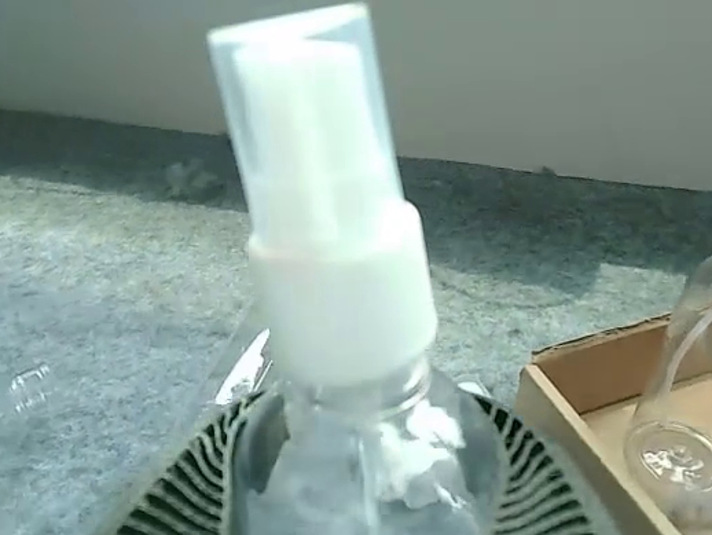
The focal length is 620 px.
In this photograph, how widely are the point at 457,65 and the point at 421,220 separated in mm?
113

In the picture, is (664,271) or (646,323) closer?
(646,323)

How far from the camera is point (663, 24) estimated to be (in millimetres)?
367

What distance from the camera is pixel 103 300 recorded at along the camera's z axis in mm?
333

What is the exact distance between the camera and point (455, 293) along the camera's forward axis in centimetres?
33.1

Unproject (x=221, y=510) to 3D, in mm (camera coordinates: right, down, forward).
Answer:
(-18, 33, 85)

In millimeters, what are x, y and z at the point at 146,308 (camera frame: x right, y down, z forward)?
(-109, 22, 327)

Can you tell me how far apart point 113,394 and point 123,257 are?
0.360 feet

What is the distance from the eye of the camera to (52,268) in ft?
1.176

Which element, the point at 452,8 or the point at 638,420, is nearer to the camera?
the point at 638,420

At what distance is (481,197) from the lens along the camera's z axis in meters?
0.412

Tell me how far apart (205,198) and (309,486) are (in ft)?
1.158

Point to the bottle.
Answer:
(359,502)

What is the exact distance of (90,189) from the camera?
0.433 metres

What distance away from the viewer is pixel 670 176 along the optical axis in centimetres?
41.5

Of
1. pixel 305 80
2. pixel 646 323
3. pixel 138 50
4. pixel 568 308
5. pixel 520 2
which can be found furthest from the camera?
pixel 138 50

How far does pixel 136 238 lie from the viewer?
0.381m
